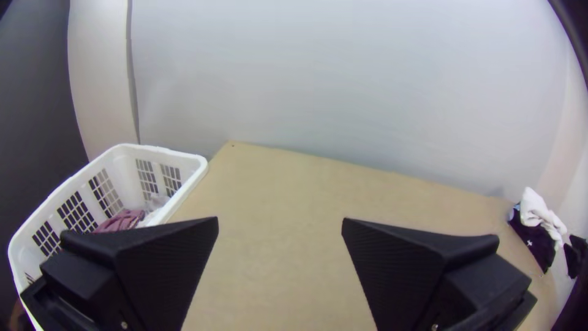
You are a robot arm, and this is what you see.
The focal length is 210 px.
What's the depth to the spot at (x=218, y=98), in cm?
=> 54.4 cm
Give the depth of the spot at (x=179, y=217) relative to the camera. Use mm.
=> 343 mm
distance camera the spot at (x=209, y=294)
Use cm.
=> 23.7 cm
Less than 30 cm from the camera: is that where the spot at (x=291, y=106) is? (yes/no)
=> no
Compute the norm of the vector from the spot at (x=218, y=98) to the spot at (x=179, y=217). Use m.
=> 0.345 m
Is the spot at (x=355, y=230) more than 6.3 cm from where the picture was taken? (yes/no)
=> yes
